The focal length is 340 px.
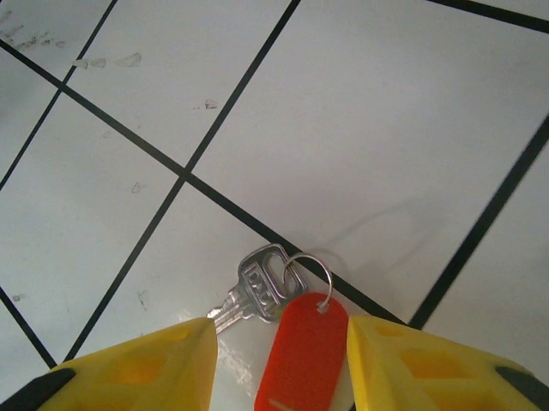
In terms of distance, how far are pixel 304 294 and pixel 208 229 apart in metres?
0.044

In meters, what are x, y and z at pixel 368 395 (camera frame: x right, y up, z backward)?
(0.021, -0.042, -0.075)

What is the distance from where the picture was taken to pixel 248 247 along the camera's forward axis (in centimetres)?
12.2

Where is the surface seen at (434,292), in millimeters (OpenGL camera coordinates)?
(47, -24, -98)

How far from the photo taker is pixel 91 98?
0.168 metres

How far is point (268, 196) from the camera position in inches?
4.85

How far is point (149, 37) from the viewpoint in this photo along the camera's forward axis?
161 millimetres

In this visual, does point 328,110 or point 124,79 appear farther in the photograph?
point 124,79

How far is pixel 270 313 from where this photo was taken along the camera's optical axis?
114 mm

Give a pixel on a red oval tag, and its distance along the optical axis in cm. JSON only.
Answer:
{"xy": [300, 351], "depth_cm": 10.7}

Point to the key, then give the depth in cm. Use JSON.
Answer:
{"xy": [258, 292], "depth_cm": 11.7}

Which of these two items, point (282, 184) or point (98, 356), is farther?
point (282, 184)

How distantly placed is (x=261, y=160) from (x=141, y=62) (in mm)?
85

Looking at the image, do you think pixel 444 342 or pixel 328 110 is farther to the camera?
pixel 328 110

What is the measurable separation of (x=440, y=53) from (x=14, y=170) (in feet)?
0.681

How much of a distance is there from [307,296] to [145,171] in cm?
8.8

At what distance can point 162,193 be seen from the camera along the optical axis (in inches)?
5.53

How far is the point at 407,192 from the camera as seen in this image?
106 mm

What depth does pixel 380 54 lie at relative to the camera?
0.388 ft
